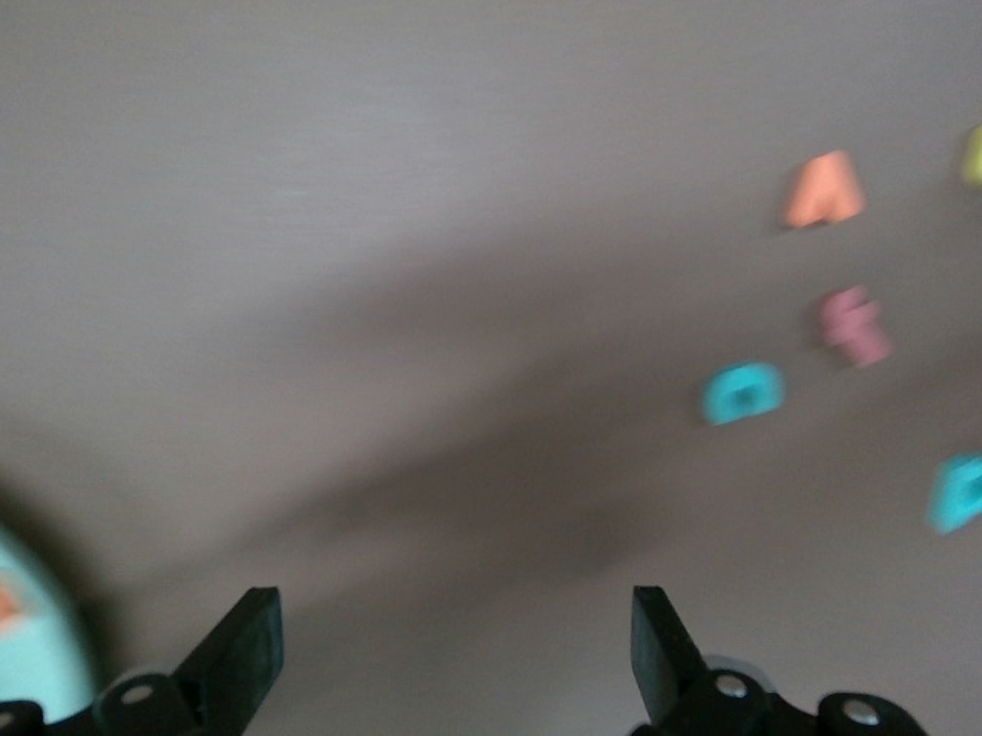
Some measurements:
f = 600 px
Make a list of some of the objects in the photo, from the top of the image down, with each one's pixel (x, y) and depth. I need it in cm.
pink letter: [849, 324]; 22.9 cm
blue letter: [743, 390]; 23.3 cm
light blue bowl: [45, 660]; 20.7 cm

